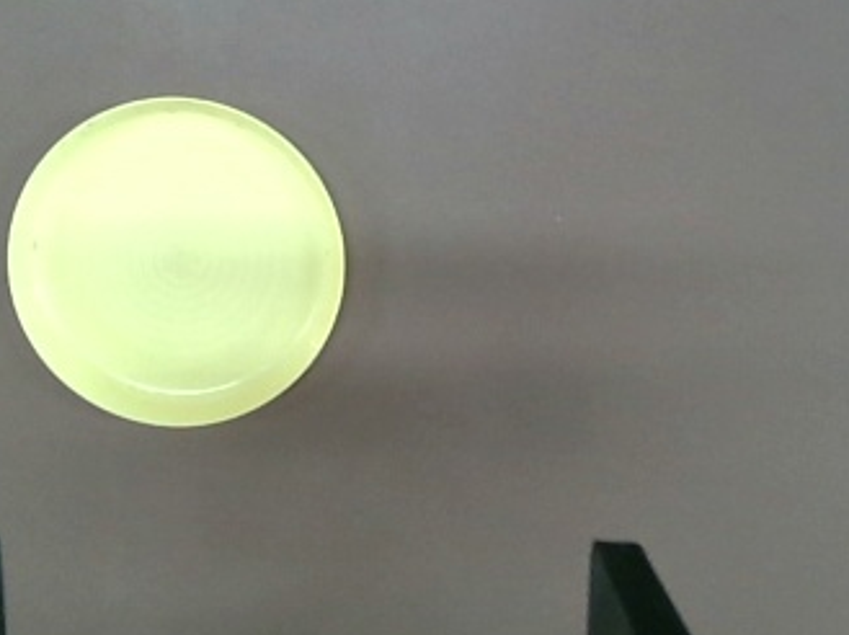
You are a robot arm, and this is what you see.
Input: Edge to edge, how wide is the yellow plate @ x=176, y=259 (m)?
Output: 0.189 m.
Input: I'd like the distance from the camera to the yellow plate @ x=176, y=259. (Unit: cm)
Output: 56.4 cm.
